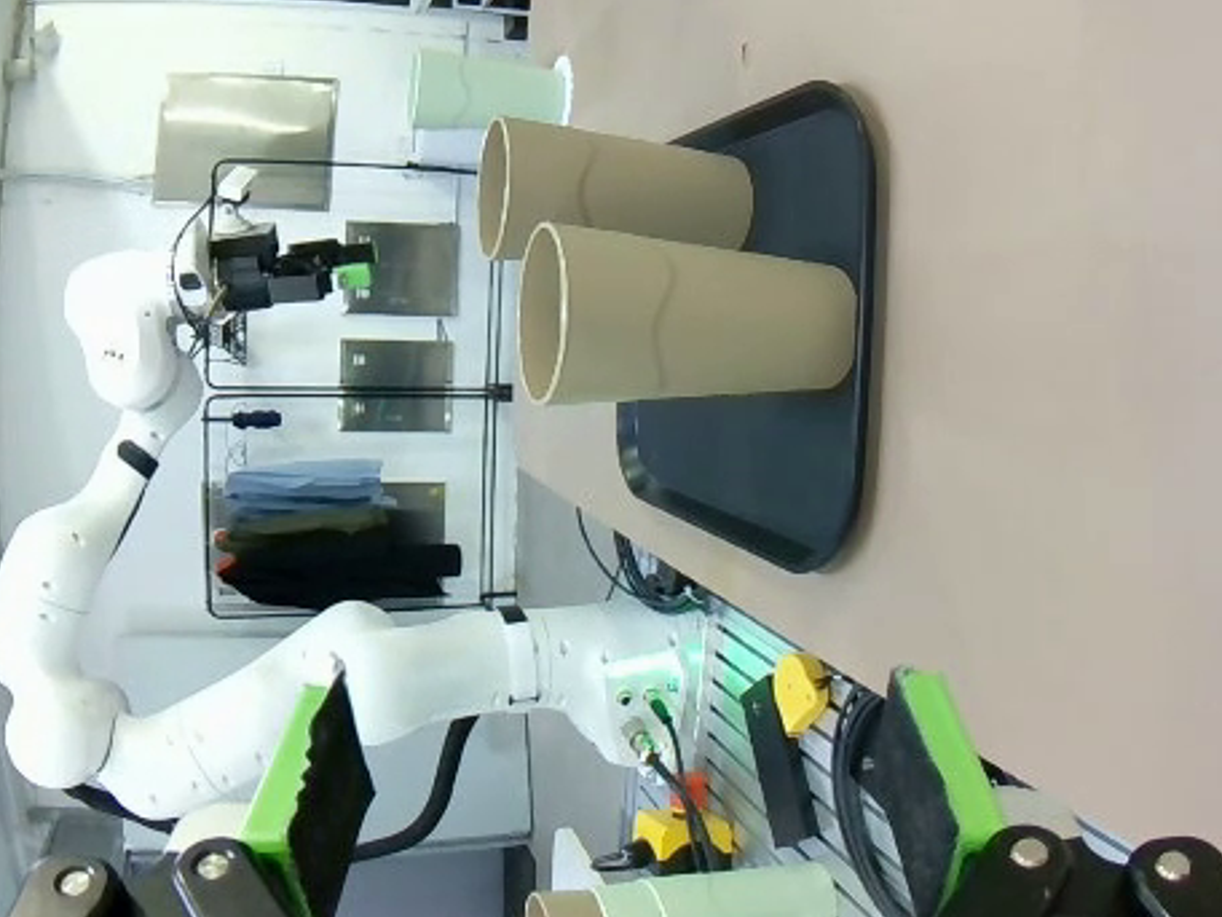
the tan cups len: 171 mm
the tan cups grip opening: 73 mm
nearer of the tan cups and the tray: The tan cups
